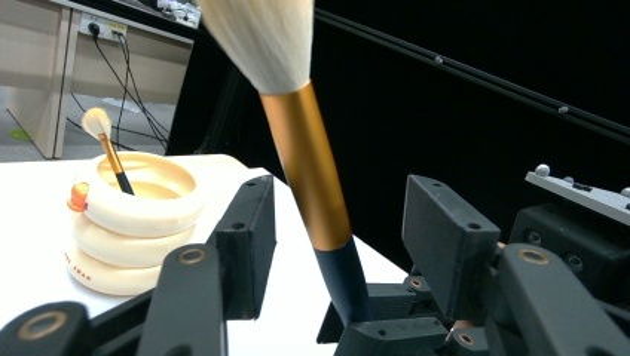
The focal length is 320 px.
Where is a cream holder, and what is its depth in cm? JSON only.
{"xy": [130, 227], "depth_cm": 23.7}
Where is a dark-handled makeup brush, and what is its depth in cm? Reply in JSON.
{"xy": [260, 28], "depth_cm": 5.7}
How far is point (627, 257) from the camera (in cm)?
12.5
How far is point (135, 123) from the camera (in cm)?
206.4
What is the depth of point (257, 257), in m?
0.076
